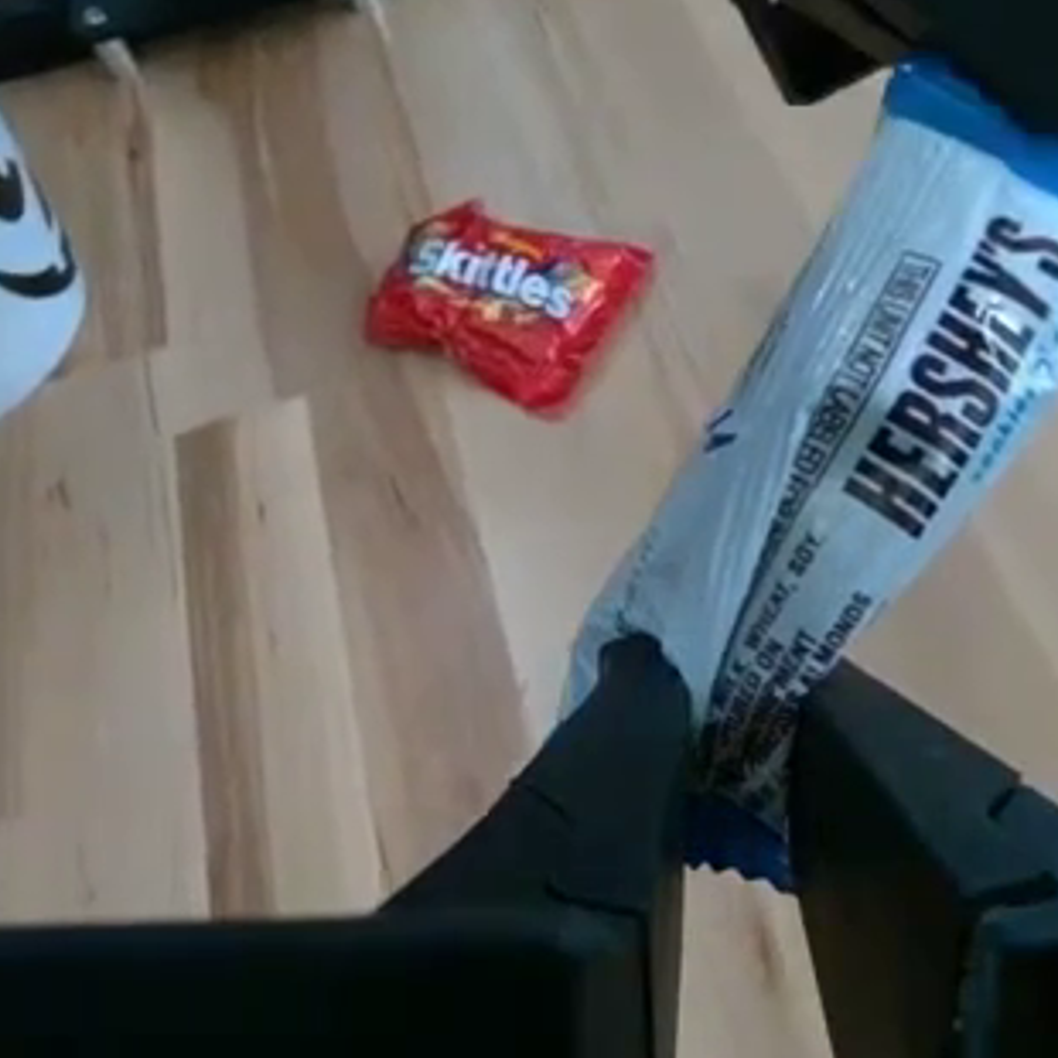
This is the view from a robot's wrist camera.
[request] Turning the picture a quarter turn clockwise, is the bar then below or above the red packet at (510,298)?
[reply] below
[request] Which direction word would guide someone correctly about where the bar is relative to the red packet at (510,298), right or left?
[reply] right
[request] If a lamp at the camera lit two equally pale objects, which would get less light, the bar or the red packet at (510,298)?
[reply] the red packet
